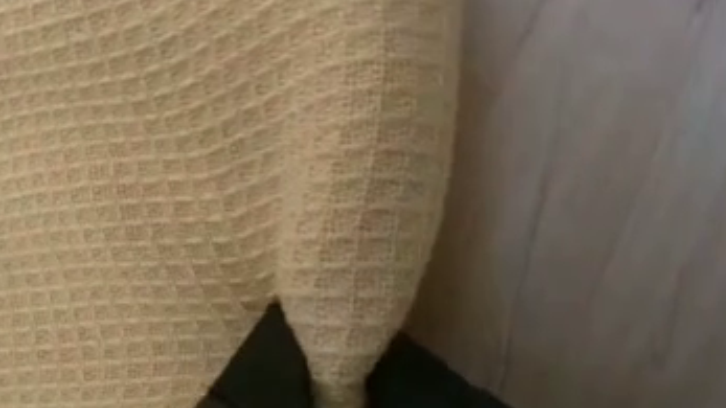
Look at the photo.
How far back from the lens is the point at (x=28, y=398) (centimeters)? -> Maybe 11.2 centimeters.
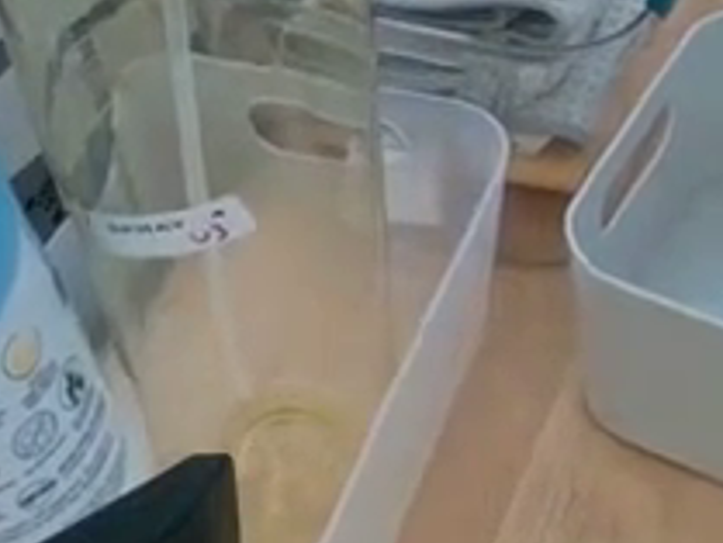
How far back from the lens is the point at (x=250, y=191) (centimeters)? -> Maybe 25.6 centimeters.
